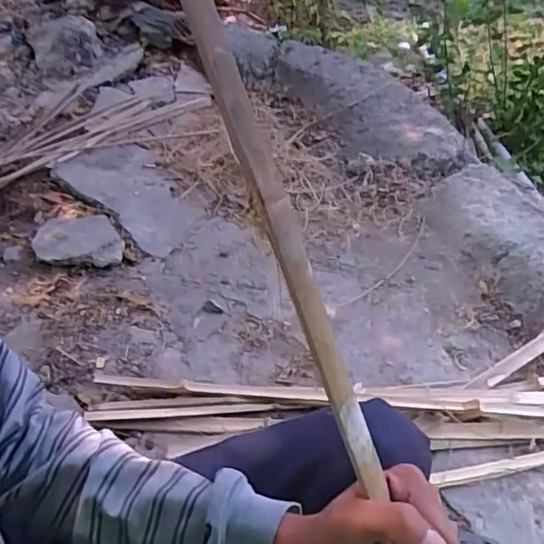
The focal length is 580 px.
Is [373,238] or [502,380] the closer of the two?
[502,380]

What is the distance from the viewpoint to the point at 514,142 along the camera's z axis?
90.07 inches

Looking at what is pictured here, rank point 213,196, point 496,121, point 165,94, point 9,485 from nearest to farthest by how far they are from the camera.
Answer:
1. point 9,485
2. point 213,196
3. point 165,94
4. point 496,121

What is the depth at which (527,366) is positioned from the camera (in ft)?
3.96

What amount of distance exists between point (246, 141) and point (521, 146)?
2.31 meters

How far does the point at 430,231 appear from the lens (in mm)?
1547

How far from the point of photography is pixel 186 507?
15.56 inches

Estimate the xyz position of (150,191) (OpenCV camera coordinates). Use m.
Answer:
(-0.352, -0.233, 1.668)

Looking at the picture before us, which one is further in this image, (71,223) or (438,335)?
(71,223)

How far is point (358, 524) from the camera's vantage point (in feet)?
1.04

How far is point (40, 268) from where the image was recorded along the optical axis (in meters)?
1.43

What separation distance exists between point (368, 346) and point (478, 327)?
268 mm

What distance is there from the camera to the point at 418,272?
4.837 feet

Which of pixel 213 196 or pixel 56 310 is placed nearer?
pixel 56 310

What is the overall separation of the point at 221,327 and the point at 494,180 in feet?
2.95

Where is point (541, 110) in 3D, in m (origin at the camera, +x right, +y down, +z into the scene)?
(1.099, -0.658, 2.346)

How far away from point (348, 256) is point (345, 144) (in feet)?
1.84

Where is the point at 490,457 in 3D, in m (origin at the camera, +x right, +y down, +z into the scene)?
(0.406, 0.345, 1.071)

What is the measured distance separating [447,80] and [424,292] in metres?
1.28

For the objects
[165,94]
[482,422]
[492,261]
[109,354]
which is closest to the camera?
[482,422]

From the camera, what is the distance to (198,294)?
139.3 cm

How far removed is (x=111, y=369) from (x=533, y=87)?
6.807 ft

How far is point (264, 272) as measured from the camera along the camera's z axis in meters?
1.47
